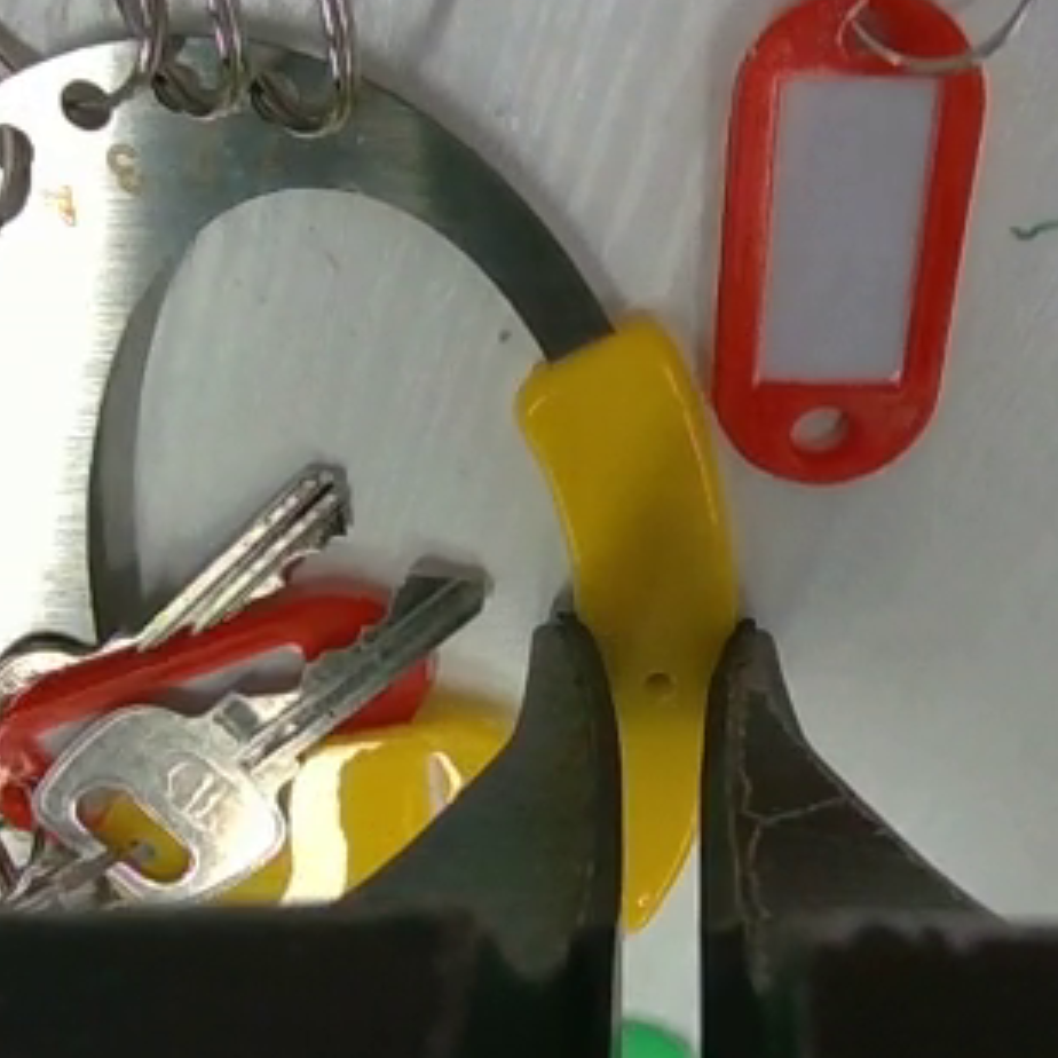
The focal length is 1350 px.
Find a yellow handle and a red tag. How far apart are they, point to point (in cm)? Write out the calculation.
Yellow handle: at (616, 431), depth ≈ 13.0 cm
Red tag: at (853, 156), depth ≈ 12.0 cm
Gap across the image ≈ 3.2 cm
Depth gap = 13.0 - 12.0 = 1.0 cm
Straight-line distance = sqrt(gap across the image^2 + depth gap^2) = sqrt(3.2^2 + 1.0^2) = 3.4 cm
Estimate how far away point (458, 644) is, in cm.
14.9
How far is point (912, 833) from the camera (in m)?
0.17
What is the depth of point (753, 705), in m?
0.12
